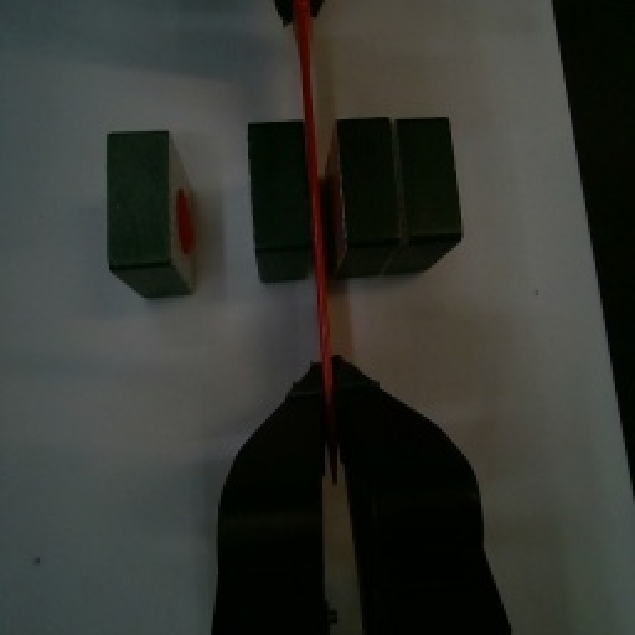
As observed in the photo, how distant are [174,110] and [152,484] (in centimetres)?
10.8

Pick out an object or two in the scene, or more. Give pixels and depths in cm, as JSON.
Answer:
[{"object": "single white board", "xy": [147, 422], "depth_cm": 13.7}]

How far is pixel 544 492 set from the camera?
0.479 ft

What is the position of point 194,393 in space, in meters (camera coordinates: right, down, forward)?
(-0.045, 0.020, 0.139)

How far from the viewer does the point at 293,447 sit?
0.09 meters

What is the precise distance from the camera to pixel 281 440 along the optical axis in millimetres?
89

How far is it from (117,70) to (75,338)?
0.08 m

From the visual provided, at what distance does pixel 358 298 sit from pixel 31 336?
123 millimetres

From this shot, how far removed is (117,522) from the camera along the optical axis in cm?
13.2

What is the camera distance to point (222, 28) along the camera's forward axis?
0.16 m

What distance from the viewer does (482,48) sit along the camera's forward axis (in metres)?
0.17

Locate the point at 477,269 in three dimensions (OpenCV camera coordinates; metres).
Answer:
(0.064, -0.015, 0.155)

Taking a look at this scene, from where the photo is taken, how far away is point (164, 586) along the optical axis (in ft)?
0.43

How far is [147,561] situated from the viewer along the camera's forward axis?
0.13 meters

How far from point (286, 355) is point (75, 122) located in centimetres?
10.9
